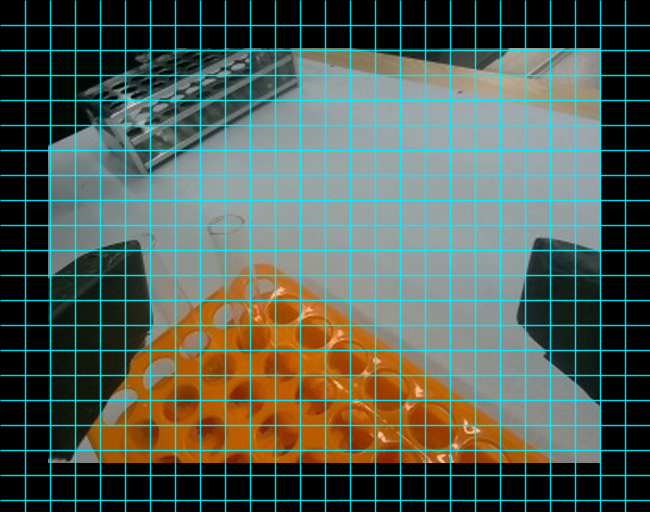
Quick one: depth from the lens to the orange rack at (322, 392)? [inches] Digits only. 6.9
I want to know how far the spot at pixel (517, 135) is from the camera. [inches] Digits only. 14.1
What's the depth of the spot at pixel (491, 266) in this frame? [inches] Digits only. 10.3
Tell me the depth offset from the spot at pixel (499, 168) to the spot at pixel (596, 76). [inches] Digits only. 57.2
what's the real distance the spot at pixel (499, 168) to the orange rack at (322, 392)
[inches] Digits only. 10.2
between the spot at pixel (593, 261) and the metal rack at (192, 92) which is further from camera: metal rack at (192, 92)
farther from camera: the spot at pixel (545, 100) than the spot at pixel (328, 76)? nope
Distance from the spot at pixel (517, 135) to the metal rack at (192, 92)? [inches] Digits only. 13.3
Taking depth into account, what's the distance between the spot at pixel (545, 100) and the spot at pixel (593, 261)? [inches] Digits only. 17.4
